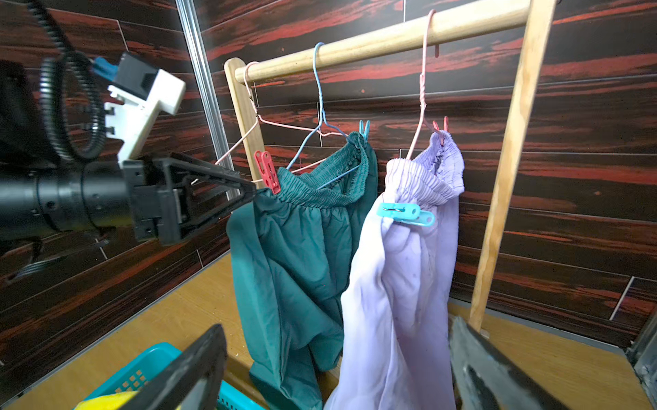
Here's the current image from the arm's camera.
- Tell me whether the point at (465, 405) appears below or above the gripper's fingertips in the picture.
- below
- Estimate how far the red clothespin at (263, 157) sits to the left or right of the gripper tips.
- 90 mm to the left
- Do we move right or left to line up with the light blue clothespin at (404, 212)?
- right
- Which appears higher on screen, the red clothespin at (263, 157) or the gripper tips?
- the red clothespin at (263, 157)
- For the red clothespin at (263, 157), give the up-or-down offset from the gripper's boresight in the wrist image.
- 7 mm up
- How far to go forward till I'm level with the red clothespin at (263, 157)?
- around 222 mm
